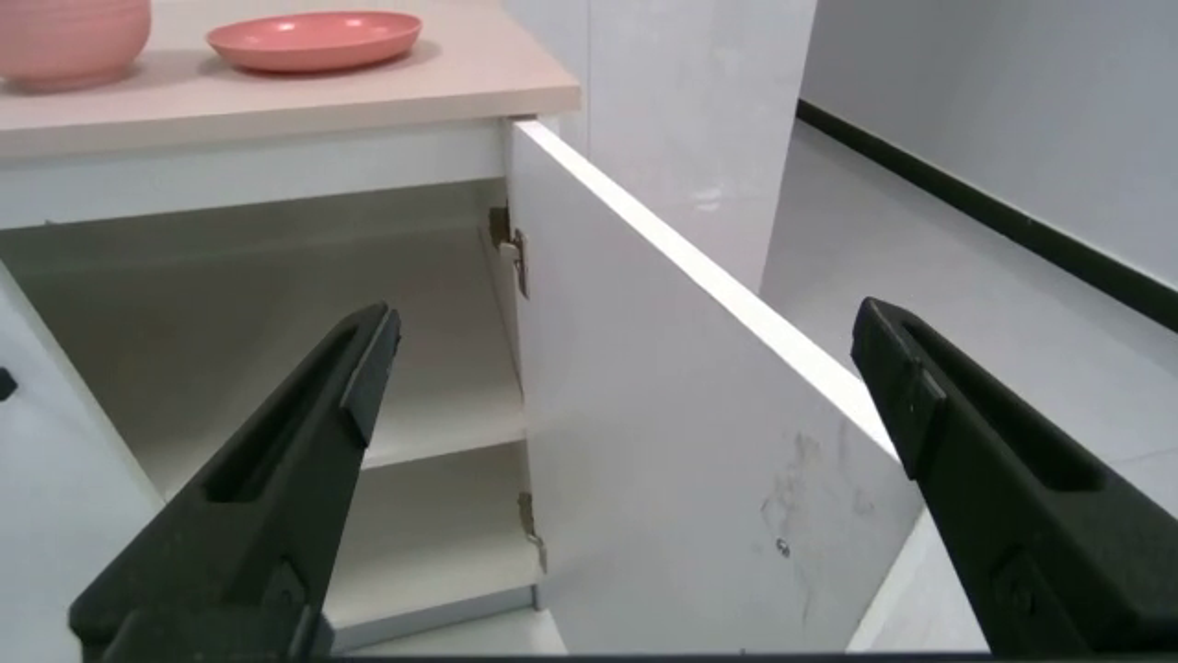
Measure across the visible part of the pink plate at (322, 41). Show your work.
Physical span ~ 14.8 cm
Opposite edges: (214, 48), (417, 36)
Span in the image = sqrt((417 - 214)**2 + (48 - 36)**2) = 203 px
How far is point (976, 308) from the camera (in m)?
1.412
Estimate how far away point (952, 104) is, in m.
1.702
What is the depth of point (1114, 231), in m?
1.382
